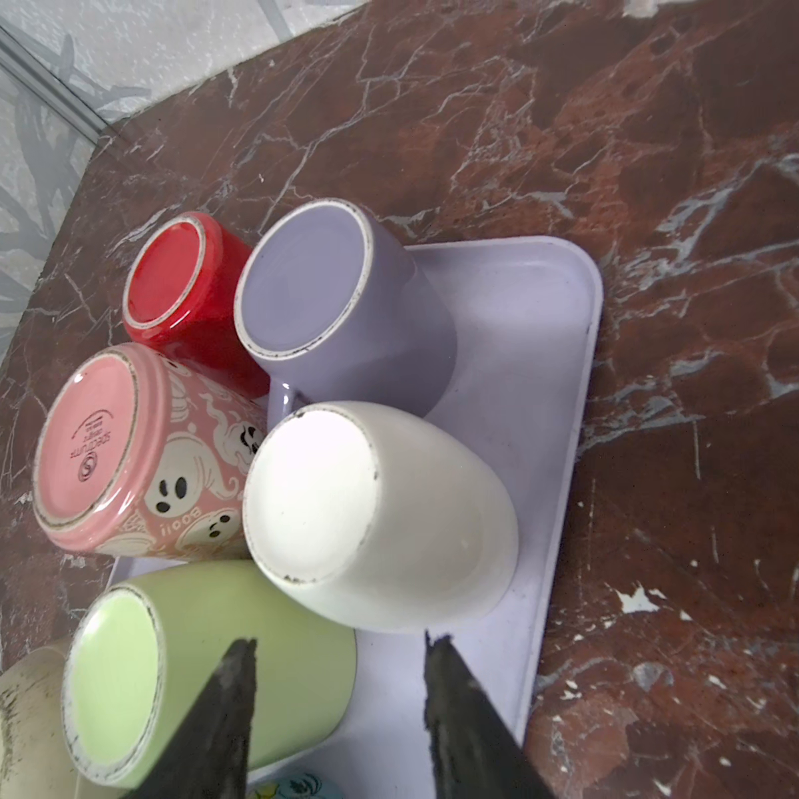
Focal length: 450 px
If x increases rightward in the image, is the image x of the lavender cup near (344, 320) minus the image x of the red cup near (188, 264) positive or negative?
Positive

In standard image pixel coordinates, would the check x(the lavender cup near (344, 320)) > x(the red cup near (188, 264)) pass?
Yes

